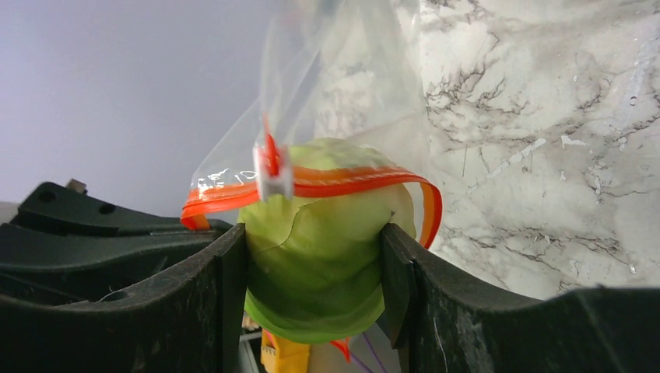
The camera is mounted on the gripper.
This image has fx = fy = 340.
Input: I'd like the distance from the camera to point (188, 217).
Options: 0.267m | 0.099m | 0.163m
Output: 0.163m
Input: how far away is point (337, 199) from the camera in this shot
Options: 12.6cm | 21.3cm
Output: 12.6cm
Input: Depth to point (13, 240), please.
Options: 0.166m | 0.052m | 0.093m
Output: 0.166m
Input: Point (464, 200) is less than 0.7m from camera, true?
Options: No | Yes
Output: Yes
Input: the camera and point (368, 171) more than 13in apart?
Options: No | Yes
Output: No
